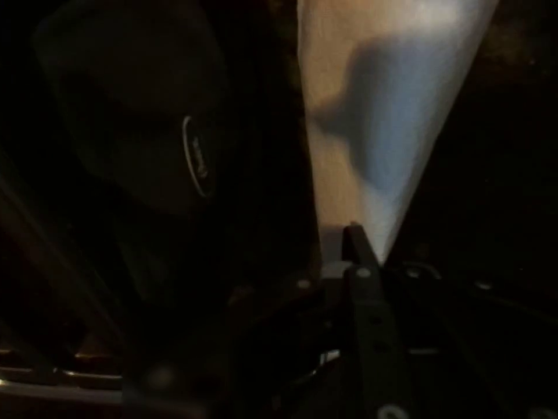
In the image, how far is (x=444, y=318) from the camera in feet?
0.323

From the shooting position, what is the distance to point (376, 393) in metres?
0.074

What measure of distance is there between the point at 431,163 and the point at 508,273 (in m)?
0.154

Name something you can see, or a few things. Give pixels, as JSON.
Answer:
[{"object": "napkin", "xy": [336, 168]}]

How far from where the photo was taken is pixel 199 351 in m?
0.090

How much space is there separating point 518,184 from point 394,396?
0.295 m

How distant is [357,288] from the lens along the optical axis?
0.111m

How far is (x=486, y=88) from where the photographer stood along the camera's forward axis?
10.64 inches

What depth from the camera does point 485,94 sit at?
0.895 ft

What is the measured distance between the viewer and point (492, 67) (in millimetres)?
261

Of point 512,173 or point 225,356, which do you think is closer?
point 225,356

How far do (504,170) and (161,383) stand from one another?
0.301m

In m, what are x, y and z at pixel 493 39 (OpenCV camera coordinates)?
(0.126, -0.100, 0.249)

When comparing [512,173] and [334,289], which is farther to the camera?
[512,173]

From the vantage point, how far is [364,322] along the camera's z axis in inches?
3.71

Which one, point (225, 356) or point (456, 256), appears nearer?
point (225, 356)

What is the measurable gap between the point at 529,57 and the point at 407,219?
150 mm

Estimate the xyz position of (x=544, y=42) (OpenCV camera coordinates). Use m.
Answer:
(0.155, -0.097, 0.247)
